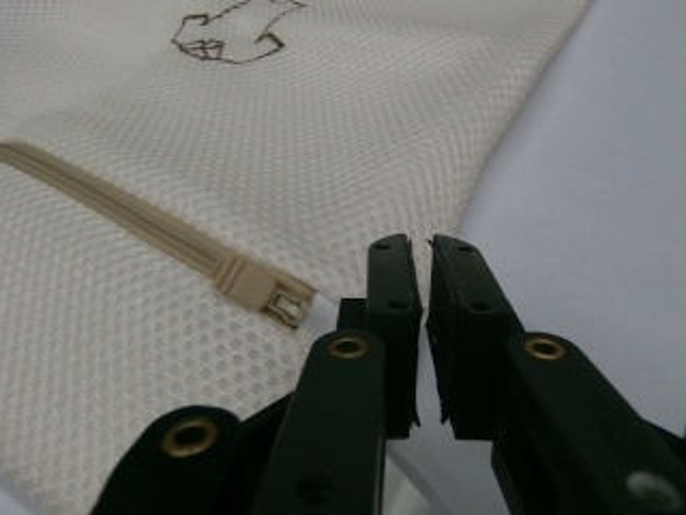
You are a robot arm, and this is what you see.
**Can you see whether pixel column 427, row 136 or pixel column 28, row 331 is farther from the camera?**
Pixel column 427, row 136

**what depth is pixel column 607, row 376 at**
13.0 cm

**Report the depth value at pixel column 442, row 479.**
12.1 cm

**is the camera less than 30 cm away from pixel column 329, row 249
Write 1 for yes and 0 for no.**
1

